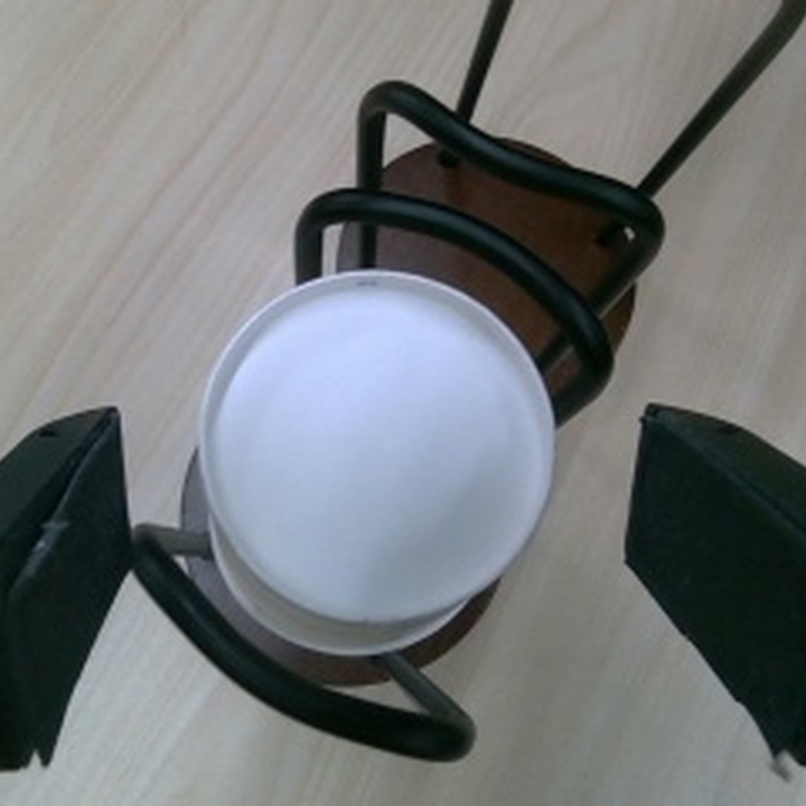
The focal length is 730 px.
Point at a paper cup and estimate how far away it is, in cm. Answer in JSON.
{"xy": [381, 424], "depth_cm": 12.0}
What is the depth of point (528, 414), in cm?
11.9
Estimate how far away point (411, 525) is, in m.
0.12
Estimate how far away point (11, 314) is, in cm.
26.7
